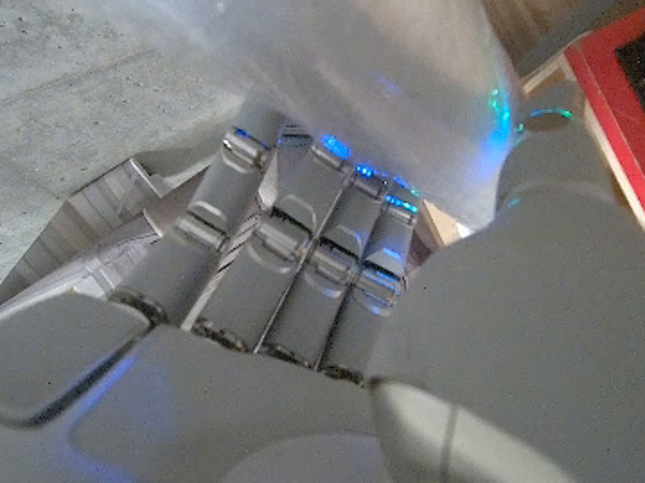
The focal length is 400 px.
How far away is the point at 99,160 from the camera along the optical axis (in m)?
0.615

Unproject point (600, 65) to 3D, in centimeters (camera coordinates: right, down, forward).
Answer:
(15.4, -8.9, 21.6)

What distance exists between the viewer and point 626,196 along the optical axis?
22.6cm

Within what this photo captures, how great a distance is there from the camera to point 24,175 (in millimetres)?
554

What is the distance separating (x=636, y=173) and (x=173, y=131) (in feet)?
1.998

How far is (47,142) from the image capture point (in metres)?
0.519

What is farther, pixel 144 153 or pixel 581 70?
pixel 144 153

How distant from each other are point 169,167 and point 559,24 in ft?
1.930

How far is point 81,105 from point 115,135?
0.087 m

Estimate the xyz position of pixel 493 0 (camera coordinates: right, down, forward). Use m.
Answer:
(0.158, -0.203, 0.368)

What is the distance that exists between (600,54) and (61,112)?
1.728ft

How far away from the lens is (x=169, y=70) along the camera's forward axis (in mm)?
521

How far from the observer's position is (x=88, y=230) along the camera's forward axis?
24.96 inches

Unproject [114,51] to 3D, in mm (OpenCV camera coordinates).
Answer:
(-219, -185, 447)

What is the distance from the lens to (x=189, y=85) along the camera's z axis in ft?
1.873

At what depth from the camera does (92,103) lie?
0.500 meters

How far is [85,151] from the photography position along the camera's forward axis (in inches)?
22.74

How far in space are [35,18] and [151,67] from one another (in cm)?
13.7

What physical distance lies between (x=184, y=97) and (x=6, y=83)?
0.702 feet
